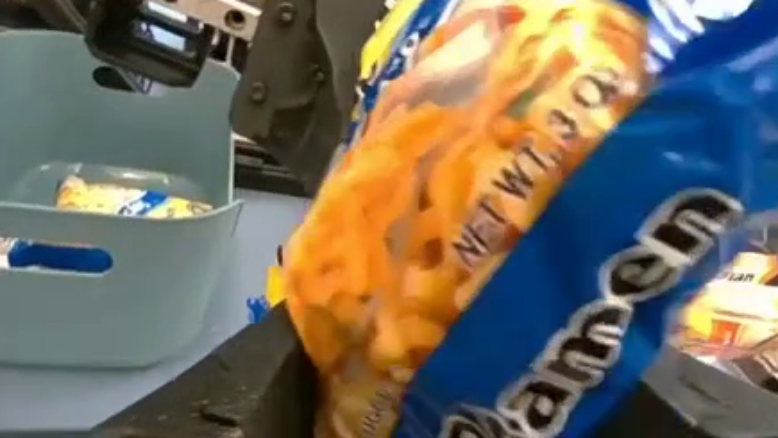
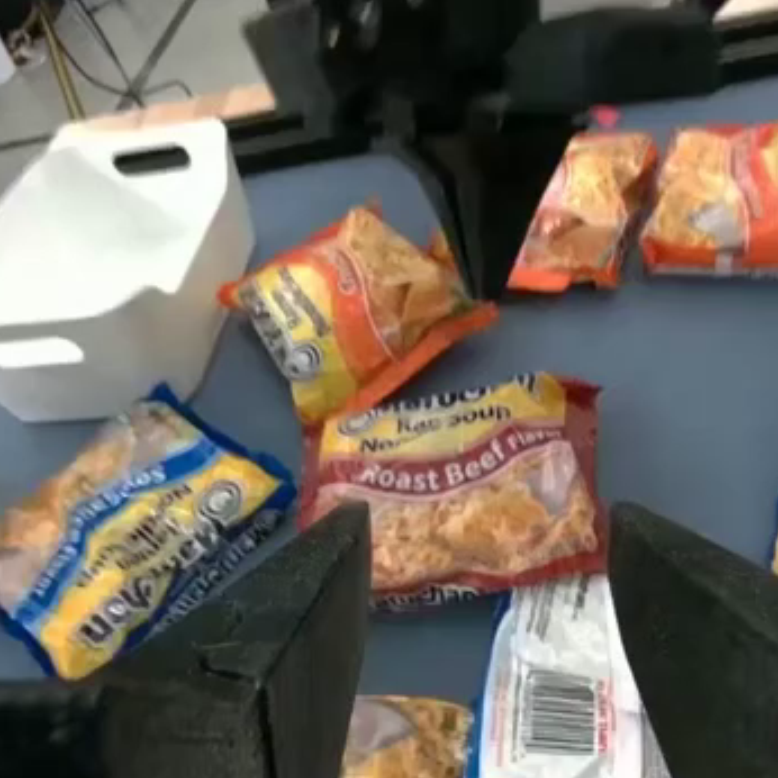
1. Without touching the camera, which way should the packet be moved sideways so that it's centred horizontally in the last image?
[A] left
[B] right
B
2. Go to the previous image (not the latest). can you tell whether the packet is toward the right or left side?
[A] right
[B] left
A
